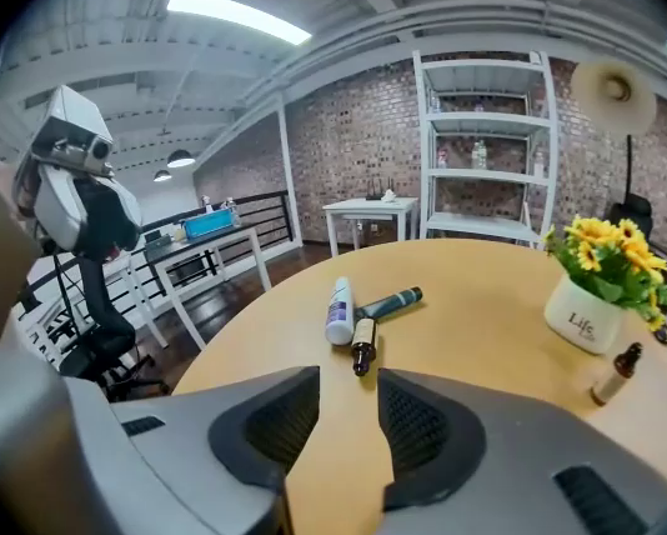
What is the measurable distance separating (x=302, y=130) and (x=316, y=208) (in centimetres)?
124.4

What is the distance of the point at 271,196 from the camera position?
9.712 ft

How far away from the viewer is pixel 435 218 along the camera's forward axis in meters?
1.581

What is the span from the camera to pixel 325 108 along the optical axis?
218.7cm

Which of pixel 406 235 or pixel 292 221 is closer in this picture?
pixel 406 235

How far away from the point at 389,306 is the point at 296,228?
3188 millimetres

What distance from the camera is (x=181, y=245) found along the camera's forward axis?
114.2cm

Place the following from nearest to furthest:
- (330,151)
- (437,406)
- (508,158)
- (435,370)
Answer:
(437,406)
(435,370)
(508,158)
(330,151)

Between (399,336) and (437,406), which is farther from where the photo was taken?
(399,336)

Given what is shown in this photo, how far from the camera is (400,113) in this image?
1707 millimetres

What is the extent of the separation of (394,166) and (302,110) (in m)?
1.722

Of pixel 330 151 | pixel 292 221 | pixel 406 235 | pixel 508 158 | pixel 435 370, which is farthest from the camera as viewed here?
pixel 292 221

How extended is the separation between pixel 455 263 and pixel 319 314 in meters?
0.355

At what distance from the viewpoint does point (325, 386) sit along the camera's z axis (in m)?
0.187

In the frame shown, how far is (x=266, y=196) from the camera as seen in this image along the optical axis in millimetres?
2867

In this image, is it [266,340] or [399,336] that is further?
[266,340]

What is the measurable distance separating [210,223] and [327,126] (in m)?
2.033

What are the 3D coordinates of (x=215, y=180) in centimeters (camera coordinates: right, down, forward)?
(-347.7, -253.2, 484.6)

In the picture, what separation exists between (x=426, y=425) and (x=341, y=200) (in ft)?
9.177

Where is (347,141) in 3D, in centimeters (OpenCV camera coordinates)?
(16.2, -166.2, 223.3)

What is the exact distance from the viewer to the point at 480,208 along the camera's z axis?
1589mm

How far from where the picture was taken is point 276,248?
321.4cm

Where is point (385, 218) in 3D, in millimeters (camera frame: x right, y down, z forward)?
(451, -439, 1590)
